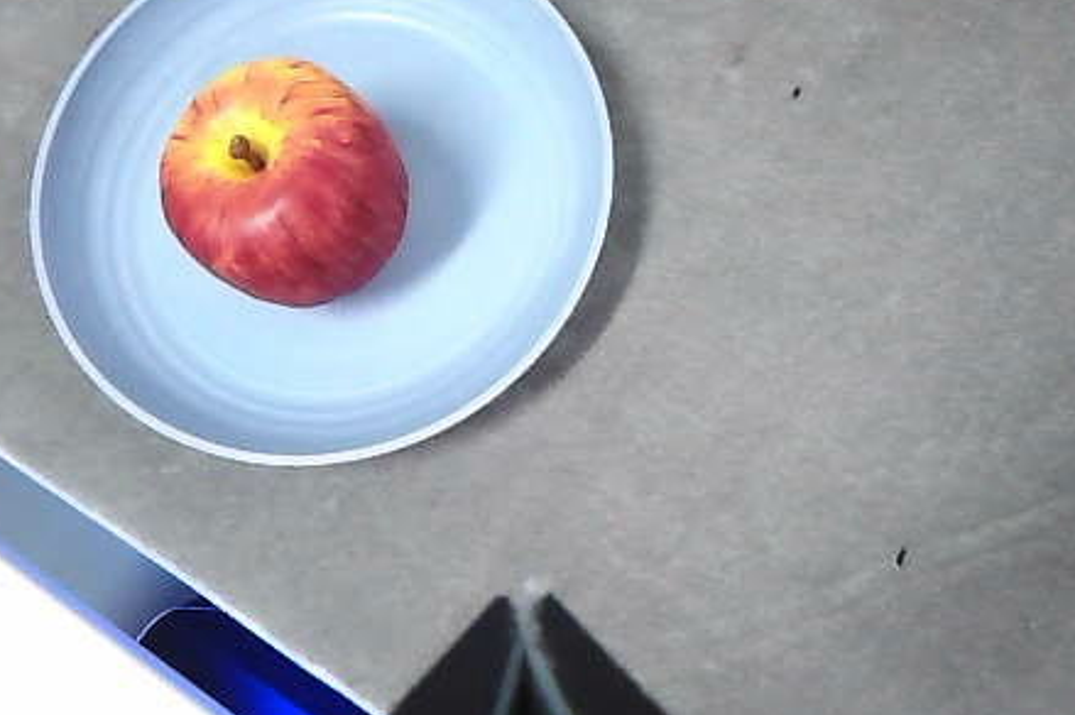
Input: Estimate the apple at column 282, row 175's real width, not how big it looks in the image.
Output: 0.074 meters.
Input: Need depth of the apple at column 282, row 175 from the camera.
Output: 0.323 meters.
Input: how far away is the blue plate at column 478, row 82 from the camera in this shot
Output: 0.392 meters.
